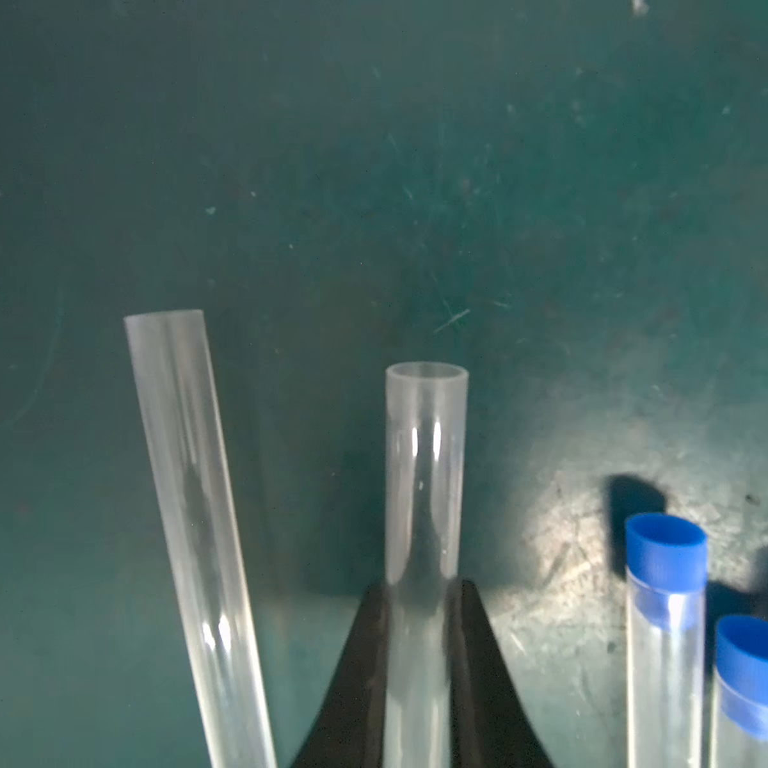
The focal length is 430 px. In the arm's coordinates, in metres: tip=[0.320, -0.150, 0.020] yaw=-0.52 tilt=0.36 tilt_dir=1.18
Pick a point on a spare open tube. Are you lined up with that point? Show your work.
Spare open tube: at (186, 500)
Where the gripper would land: (417, 617)
Gap right in the image ≈ -0.053 m
Gap up in the image ≈ 0.023 m
Image right, in the arm's axes = (cos(yaw), sin(yaw)) = (cos(-0.52), sin(-0.52)) = (0.868, -0.497)
Image up, in the arm's axes = (-sin(yaw), cos(yaw)) = (0.497, 0.868)
Move = gap right × image right + gap up × image up = -0.053 × (0.868, -0.497) + 0.023 × (0.497, 0.868) = (-0.035, 0.046) m
Goal = tip + move = (0.320, -0.150) + (-0.035, 0.046) = (0.285, -0.104) m
Length of the move = √((-0.035)² + 0.046²) = 0.058 m
Lined up (within 0.02 m)? 0.058 ≥ 0.02, so no
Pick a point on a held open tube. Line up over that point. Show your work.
Held open tube: at (422, 466)
Where the gripper would land: (417, 617)
Gap right in the image ≈ 0.001 m
Gap up in the image ≈ 0.033 m
Image right, in the arm's axes = (cos(yaw), sin(yaw)) = (cos(-0.52), sin(-0.52)) = (0.868, -0.497)
Image up, in the arm's axes = (-sin(yaw), cos(yaw)) = (0.497, 0.868)
Move = gap right × image right + gap up × image up = 0.001 × (0.868, -0.497) + 0.033 × (0.497, 0.868) = (0.017, 0.028) m
Goal = tip + move = (0.320, -0.150) + (0.017, 0.028) = (0.337, -0.122) m
Length of the move = √(0.017² + 0.028²) = 0.033 m
Lined up already (within 0.02 m)? 0.033 ≥ 0.02, so no
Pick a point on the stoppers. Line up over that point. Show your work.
Stoppers: at (665, 548)
Where the gripper would land: (417, 617)
Gap right in the image ≈ 0.051 m
Gap up in the image ≈ 0.018 m
Image right, in the arm's axes = (cos(yaw), sin(yaw)) = (cos(-0.52), sin(-0.52)) = (0.868, -0.497)
Image up, in the arm's axes = (-sin(yaw), cos(yaw)) = (0.497, 0.868)
Move = gap right × image right + gap up × image up = 0.051 × (0.868, -0.497) + 0.018 × (0.497, 0.868) = (0.053, -0.010) m
Goal = tip + move = (0.320, -0.150) + (0.053, -0.010) = (0.373, -0.160) m
Length of the move = √(0.053² + (-0.010)²) = 0.054 m
Lined up already (within 0.02 m)? 0.054 ≥ 0.02, so no
